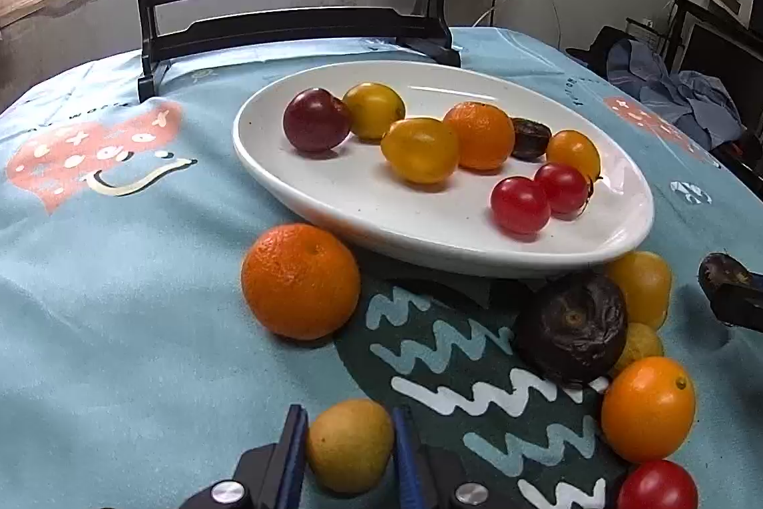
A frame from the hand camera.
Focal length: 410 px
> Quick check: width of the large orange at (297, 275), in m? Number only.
0.043
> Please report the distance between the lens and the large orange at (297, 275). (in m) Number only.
0.137
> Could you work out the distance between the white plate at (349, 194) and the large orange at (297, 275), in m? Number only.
0.086
